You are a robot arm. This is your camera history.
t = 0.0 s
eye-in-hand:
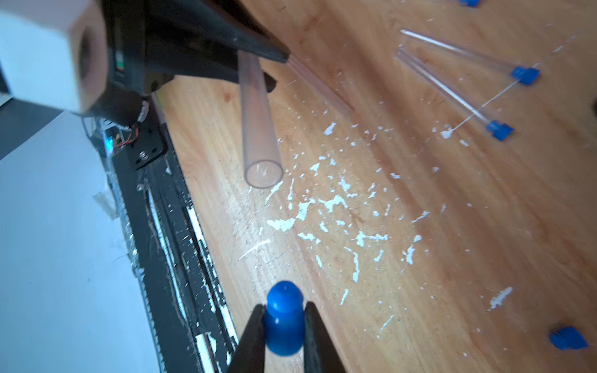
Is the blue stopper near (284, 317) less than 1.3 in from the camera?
no

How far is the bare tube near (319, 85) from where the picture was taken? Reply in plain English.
I'd estimate 13.2 in.

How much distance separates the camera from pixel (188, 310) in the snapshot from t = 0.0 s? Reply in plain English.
Around 12.6 in.

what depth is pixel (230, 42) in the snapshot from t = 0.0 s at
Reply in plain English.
5.2 in, roughly.

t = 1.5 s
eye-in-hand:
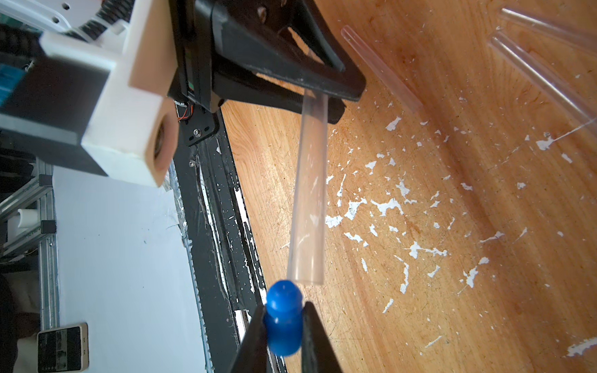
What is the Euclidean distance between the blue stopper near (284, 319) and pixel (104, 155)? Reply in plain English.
The distance is about 3.2 in.

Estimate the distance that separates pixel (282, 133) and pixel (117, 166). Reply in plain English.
Approximately 10.8 in.

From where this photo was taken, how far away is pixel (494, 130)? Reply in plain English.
Pixel (494, 130) sits about 10.2 in away.

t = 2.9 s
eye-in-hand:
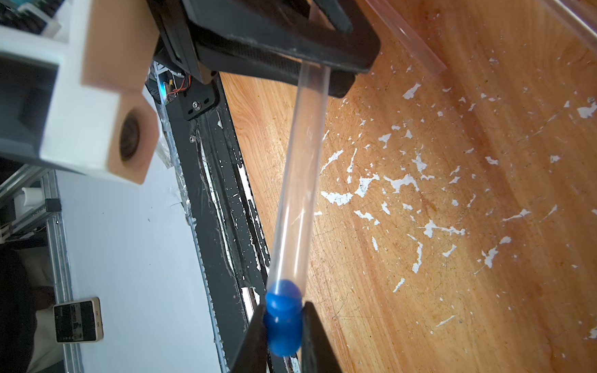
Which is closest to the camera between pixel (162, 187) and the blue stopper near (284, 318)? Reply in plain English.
The blue stopper near (284, 318) is the nearer one.

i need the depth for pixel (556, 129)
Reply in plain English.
Estimated at 8.8 in.

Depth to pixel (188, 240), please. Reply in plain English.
Roughly 14.5 in from the viewpoint.

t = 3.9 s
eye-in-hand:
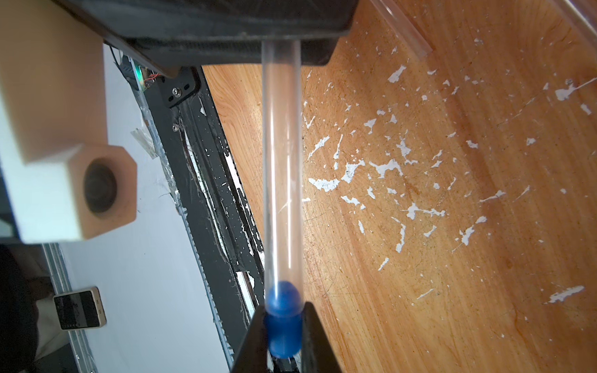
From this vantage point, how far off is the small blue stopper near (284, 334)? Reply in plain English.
Somewhere near 3.2 in.

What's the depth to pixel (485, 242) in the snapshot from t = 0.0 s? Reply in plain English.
About 10.3 in.

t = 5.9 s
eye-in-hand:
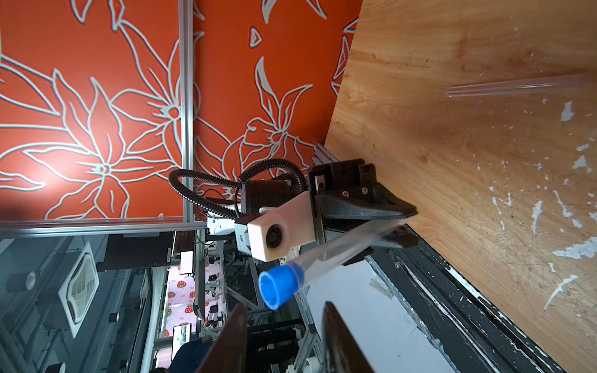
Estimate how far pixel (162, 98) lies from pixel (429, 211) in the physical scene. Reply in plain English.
Straight line: 25.7 in.

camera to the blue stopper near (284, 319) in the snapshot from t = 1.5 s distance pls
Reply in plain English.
About 3.3 in from the camera.

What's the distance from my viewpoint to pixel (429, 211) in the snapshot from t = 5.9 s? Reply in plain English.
16.3 in from the camera.

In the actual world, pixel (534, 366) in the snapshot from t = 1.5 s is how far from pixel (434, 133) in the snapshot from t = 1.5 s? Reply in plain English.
The distance is about 9.0 in.

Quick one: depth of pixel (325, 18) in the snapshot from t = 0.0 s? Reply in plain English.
It's 13.8 in away.

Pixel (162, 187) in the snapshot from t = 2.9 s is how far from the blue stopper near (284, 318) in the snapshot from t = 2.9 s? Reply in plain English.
Just about 15.5 in.

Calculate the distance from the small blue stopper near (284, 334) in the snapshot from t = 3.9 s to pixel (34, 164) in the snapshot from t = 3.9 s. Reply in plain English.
3.5 in or so.

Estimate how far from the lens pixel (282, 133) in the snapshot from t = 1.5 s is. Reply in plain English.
Estimated at 13.5 in.

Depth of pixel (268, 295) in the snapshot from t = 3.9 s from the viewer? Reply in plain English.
Estimated at 3.4 in.

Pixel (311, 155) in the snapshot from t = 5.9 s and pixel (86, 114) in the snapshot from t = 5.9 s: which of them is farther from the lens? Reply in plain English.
Pixel (311, 155) in the snapshot from t = 5.9 s, by depth.

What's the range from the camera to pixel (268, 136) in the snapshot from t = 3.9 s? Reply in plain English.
I'd estimate 3.0 in.

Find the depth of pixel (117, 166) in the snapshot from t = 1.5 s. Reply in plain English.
3.1 in.

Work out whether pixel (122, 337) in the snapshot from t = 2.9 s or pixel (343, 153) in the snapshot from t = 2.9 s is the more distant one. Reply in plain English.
I'd go with pixel (122, 337) in the snapshot from t = 2.9 s.

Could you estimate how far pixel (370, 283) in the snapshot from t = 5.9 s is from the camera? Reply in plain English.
It's roughly 21.5 in from the lens.

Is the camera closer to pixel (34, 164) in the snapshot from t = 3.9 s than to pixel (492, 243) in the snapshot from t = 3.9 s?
yes

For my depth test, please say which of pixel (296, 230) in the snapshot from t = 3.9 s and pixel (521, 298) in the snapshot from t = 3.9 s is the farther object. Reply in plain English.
It would be pixel (521, 298) in the snapshot from t = 3.9 s.

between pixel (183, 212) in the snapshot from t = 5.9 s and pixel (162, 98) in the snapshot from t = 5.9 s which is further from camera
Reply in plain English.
Pixel (183, 212) in the snapshot from t = 5.9 s is further.

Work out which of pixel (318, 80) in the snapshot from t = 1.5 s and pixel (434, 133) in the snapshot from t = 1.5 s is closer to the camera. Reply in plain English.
Pixel (318, 80) in the snapshot from t = 1.5 s sits closer.

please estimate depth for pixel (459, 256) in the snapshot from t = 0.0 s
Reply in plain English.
Roughly 10.4 in.

